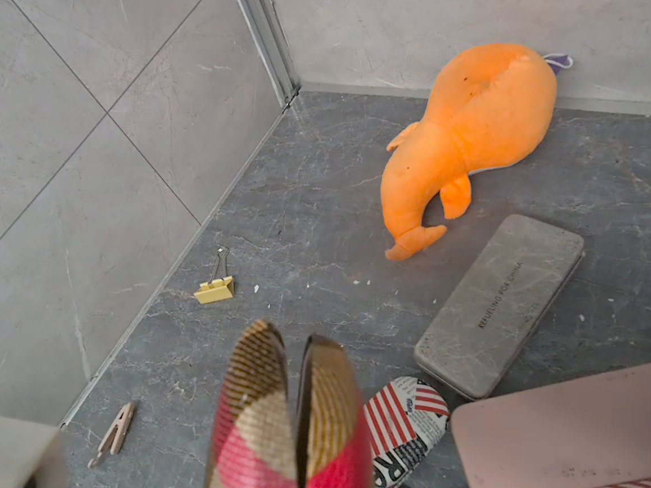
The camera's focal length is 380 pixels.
the grey-brown case located at (468, 347) end-to-end length (cm):
16.4
the grey-brown case located at (468, 347)/the pink case located at (588, 432) farther from lens:
grey-brown case
